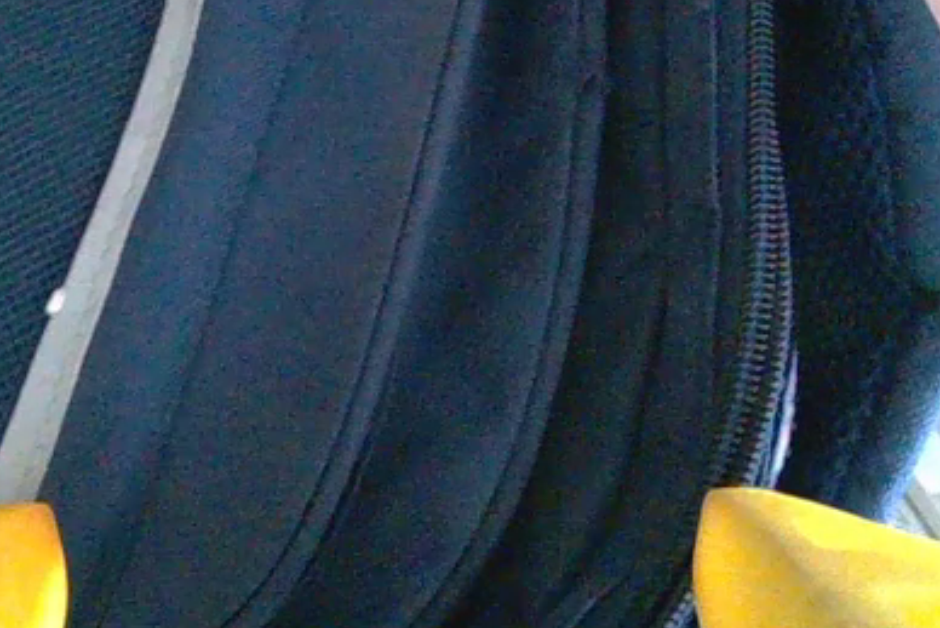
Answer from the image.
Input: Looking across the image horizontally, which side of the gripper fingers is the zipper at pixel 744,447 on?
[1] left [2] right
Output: 2
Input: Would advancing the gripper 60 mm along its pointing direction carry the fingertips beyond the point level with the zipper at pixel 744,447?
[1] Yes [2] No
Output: 1
